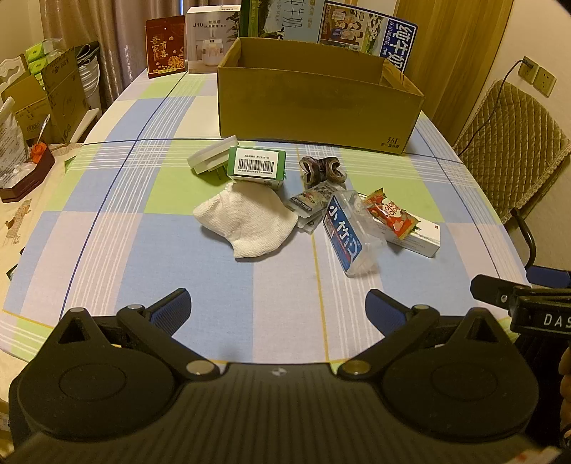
**Which one is closer to the lens, the point at (192, 202) or the point at (140, 26), in this image?**
the point at (192, 202)

**How far is the point at (219, 300) from me, looking through this camera in centimetres? A rough figure will do.**
around 26 centimeters

**Any idea how far the point at (192, 201) is from the point at (455, 256) in centimetres? A rough figure will do.**
around 38 centimeters

**If you stretched a string from the point at (140, 26) straight to the point at (219, 300), how long would it be in centimetres? A rough figure will do.**
around 170 centimeters

**Between the point at (183, 310) and the point at (455, 256), how much farther out is the latter in centimetres? A rough figure will do.**
around 20 centimeters

**Less than 50 centimeters from the camera: is that where the point at (151, 146) is?**
yes

**Let me know the depth of the point at (192, 201). (in centimetres) A rough figure will do.**
around 34 centimeters

